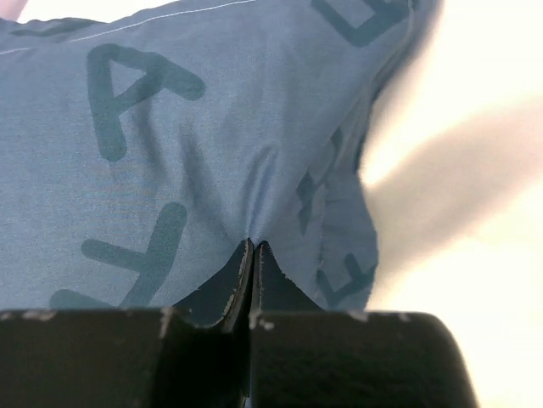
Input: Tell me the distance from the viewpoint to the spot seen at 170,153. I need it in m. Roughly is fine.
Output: 0.21
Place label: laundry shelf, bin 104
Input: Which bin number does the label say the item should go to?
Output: Bin 104
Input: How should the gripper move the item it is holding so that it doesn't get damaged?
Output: Lift it slowly and avoid yanking, so the fabric doesn't tear or stretch.
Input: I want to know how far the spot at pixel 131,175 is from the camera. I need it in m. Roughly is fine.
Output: 0.21
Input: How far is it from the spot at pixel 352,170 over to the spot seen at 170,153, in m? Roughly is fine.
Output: 0.13
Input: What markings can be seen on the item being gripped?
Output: Large dark letter-like shapes
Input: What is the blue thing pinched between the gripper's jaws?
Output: It is a piece of blue fabric.
